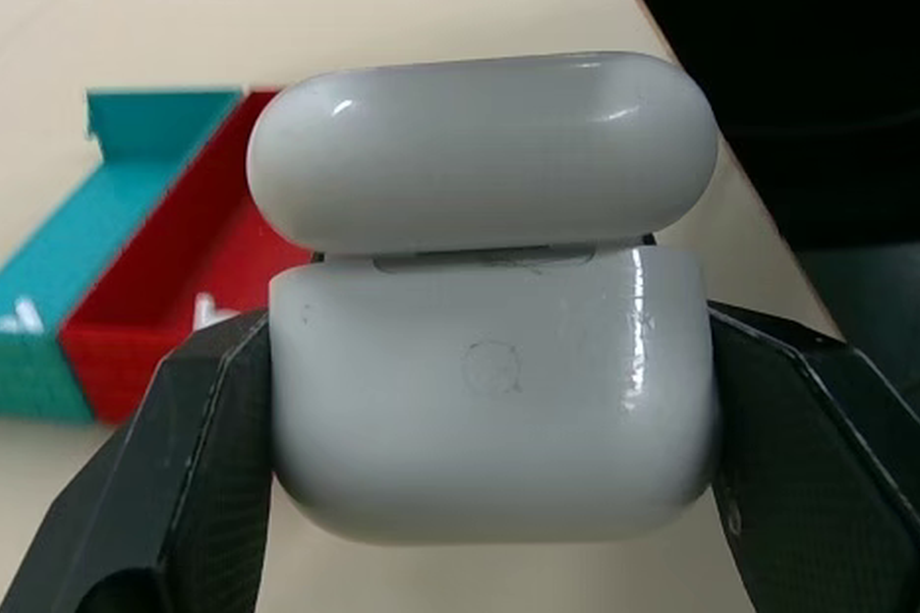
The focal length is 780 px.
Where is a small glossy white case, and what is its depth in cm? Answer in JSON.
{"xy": [490, 364], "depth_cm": 8.4}
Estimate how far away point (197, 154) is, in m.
0.288
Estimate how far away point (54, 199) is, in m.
0.354
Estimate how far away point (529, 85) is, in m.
0.083
